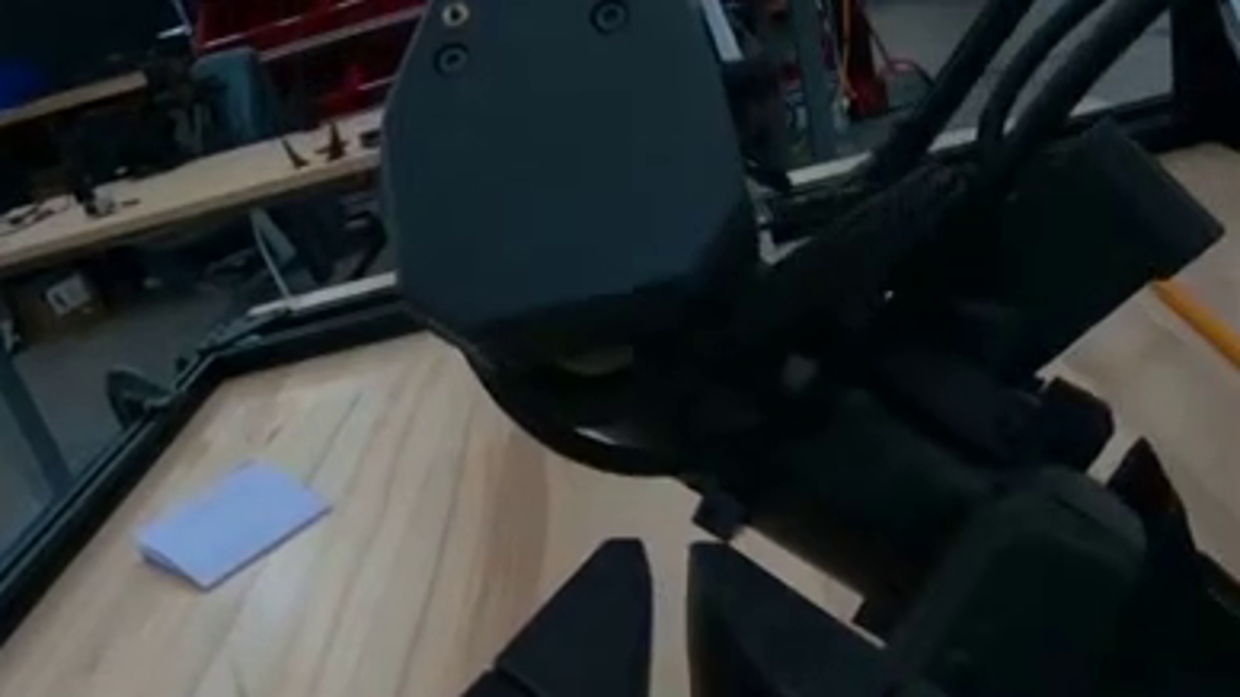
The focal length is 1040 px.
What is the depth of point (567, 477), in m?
0.505
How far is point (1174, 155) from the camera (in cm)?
68.6
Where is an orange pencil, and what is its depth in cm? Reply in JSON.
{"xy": [1196, 314], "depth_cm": 47.7}
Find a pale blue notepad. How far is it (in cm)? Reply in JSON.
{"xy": [257, 506], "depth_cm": 57.5}
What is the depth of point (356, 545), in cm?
50.1
